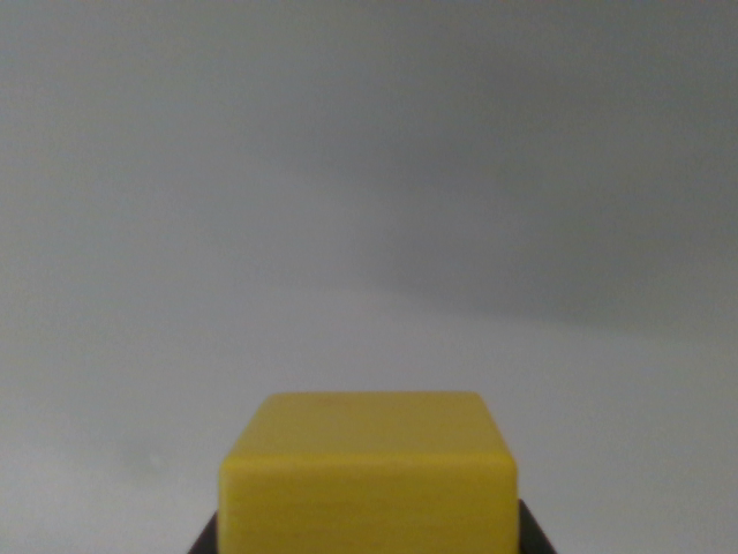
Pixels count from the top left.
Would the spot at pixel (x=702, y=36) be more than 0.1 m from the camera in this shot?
yes
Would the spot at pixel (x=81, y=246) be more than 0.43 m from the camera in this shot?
no
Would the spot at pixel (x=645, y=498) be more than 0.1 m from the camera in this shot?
yes
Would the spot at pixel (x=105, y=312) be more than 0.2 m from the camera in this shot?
yes
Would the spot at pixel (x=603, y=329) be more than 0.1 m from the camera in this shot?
yes
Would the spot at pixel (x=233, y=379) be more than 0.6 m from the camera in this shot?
no
